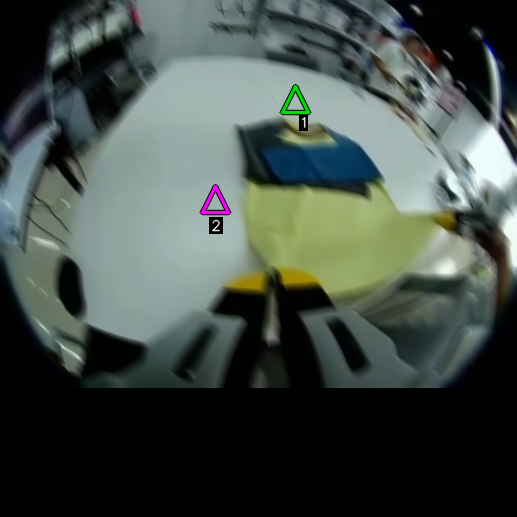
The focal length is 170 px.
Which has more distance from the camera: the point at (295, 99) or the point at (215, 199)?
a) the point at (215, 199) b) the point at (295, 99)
b
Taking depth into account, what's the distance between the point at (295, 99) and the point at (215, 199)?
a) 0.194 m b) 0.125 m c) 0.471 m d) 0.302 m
c
